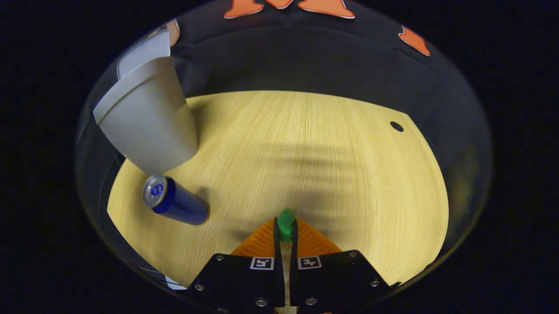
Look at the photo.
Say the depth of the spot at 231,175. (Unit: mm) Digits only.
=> 228
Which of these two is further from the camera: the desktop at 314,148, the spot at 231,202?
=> desktop at 314,148
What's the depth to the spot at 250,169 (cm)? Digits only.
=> 23.3
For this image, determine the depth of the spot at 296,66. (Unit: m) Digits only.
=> 0.312
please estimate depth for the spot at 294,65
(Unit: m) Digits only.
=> 0.309
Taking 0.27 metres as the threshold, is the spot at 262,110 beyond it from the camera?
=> Yes.
